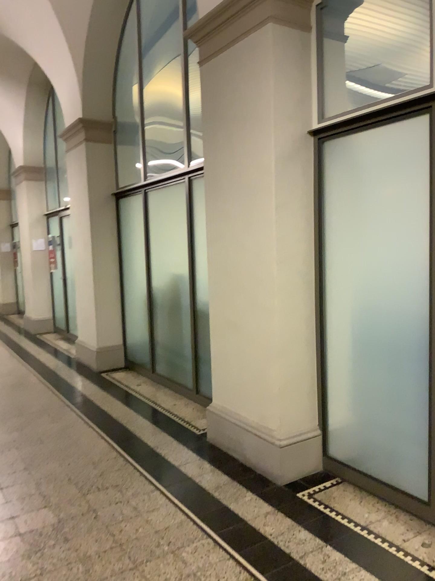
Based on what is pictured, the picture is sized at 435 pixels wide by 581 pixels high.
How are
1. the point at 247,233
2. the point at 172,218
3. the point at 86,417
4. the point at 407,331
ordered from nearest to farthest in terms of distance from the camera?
the point at 407,331 → the point at 247,233 → the point at 86,417 → the point at 172,218

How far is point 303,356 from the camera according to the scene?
308 cm

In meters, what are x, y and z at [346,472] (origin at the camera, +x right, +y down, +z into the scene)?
(0.81, 1.17, 3.01)

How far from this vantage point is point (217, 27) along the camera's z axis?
11.0 ft

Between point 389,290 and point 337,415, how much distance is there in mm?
906

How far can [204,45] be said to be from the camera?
3.53 metres

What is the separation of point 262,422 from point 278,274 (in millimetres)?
986

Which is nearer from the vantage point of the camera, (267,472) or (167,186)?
(267,472)

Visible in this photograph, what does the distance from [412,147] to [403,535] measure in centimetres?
197

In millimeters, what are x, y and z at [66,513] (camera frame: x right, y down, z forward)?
(-851, 1289, 2721)

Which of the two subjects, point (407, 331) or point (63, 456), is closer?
point (407, 331)

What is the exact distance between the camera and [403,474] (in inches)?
105

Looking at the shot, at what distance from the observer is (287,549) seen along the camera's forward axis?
235 centimetres

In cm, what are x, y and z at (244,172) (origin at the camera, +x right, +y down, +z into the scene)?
(18, -72, 313)

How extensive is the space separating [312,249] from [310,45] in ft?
4.10

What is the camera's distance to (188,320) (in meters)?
4.64

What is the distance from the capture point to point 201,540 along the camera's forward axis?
8.04 ft

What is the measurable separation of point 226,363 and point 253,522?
1.14 meters

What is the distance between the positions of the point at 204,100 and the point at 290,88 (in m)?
0.71

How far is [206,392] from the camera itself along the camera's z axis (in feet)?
14.9

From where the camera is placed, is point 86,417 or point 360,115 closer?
point 360,115

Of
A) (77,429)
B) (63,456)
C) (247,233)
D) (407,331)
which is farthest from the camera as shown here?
(77,429)

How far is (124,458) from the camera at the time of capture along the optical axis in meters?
3.43
